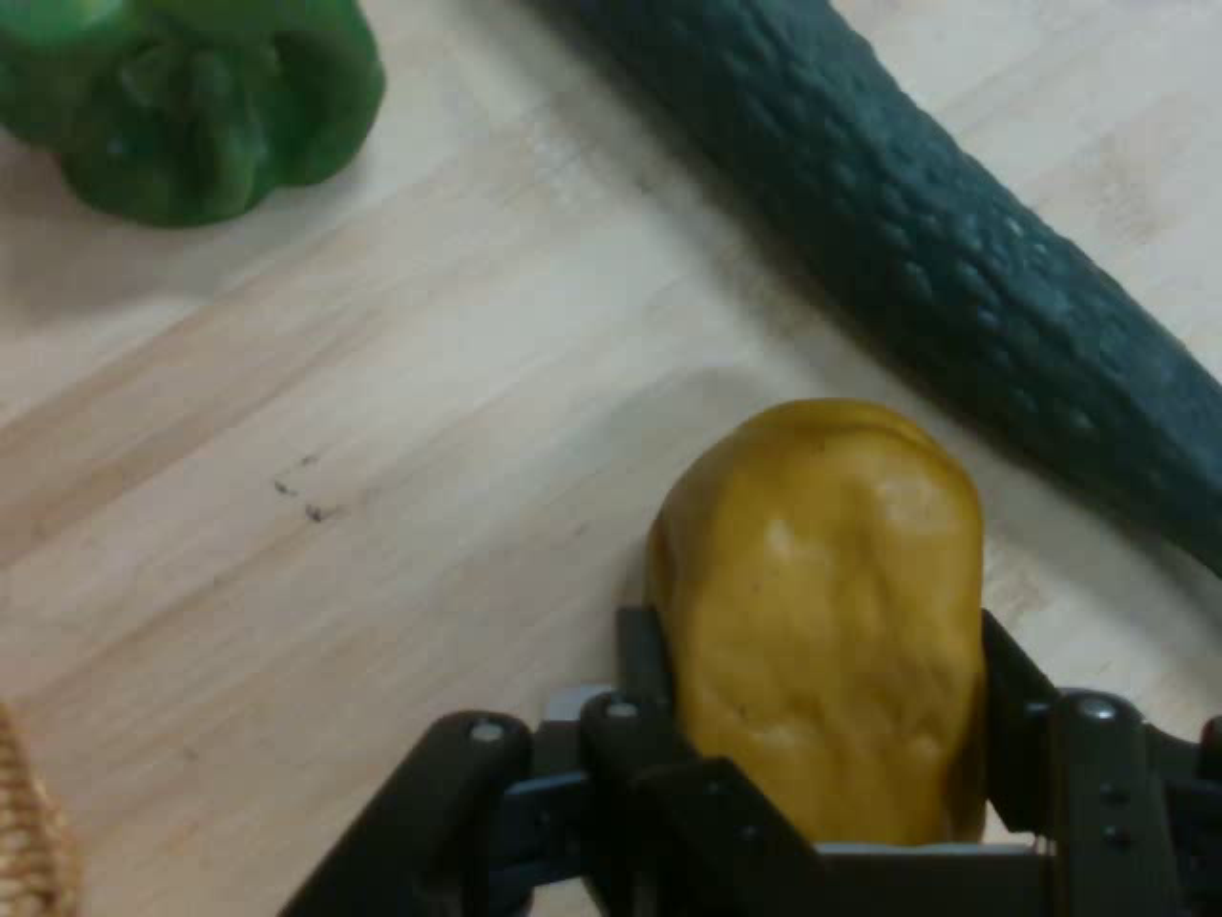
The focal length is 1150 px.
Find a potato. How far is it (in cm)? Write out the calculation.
Position in the image: (825, 621)
Opposite edges: (664, 627), (981, 619)
Size in the image = sqrt((981 - 664)^2 + (627 - 619)^2) = 317 px
Real size: about 4.4 cm
Distance from the camera = focal length * real size / size in the image = 1150 * 4.4 / 317 = 16.0 cm
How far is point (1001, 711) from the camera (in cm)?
15.7
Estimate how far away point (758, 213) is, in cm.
24.2
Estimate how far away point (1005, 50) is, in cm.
25.3
